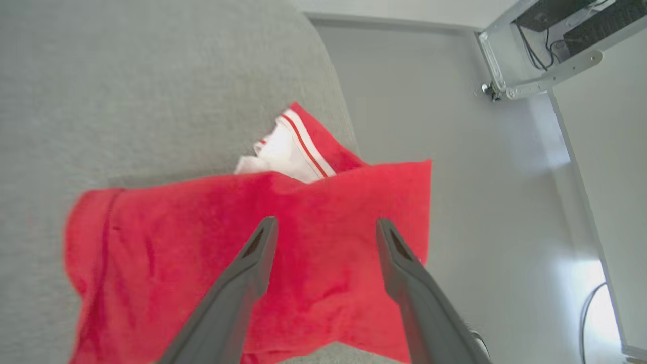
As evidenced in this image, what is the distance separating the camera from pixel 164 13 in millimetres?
231

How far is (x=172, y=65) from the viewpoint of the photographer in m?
0.217

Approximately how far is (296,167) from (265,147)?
0.033 m

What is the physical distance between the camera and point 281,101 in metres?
0.246

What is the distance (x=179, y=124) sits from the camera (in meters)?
0.205

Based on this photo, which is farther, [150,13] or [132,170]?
[150,13]

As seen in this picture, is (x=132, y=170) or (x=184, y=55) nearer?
(x=132, y=170)

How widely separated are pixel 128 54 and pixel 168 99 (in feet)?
0.180

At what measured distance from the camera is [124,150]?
0.186 m

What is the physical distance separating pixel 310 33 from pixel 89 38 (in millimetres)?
213

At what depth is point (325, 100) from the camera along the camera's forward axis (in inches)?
10.53

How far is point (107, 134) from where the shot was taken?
7.28 inches

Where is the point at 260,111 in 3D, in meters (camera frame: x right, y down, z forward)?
(-0.060, -0.084, 0.234)

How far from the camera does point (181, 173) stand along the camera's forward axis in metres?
0.196

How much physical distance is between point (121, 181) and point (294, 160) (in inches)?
5.24

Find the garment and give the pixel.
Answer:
[167,263]

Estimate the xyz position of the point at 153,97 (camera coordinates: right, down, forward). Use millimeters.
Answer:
(-142, -86, 203)

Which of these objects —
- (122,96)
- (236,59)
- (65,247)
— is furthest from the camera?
(236,59)
